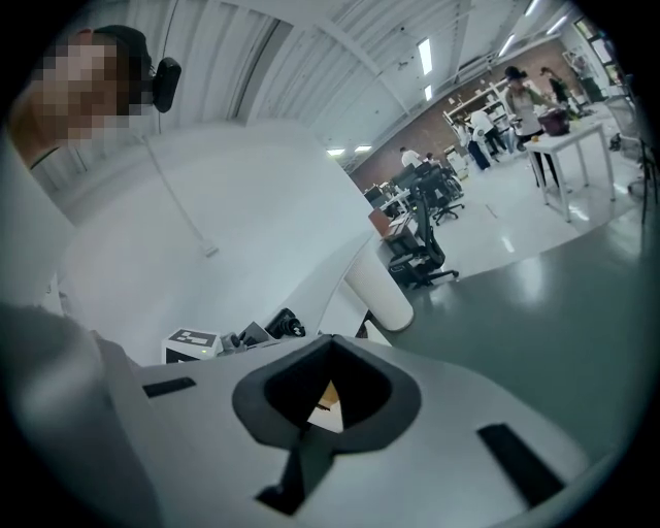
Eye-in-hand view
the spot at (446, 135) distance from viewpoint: 362 cm
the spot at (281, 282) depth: 106 cm
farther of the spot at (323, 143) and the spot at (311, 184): The spot at (323, 143)
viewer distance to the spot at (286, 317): 57 cm
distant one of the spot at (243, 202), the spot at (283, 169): The spot at (283, 169)
